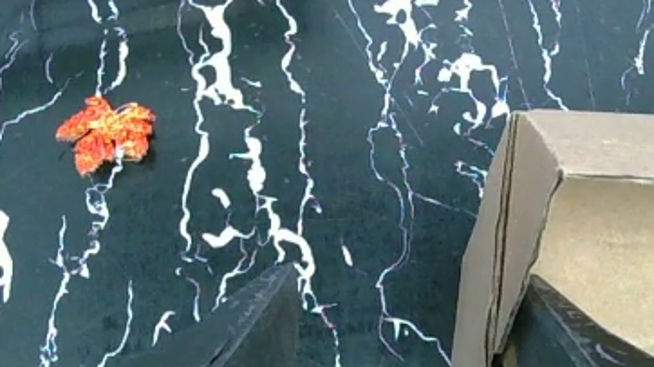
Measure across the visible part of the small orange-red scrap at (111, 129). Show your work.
Actual span ≈ 4.5 cm
Edges: (65, 142), (154, 118)
Span in pixels = √((154 - 65)² + (142 - 118)²) = 92 px
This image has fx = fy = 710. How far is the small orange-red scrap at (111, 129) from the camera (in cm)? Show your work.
Distance from the camera = focal length × actual span / span in pixels = 710 × 4.5 / 92 = 34.7 cm
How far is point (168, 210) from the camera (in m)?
0.34
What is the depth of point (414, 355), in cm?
32.5
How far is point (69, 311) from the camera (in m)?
0.33
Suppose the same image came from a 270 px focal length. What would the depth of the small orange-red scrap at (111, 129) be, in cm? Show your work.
Distance from the camera = focal length × actual span / span in pixels = 270 × 4.5 / 92 = 13.2 cm
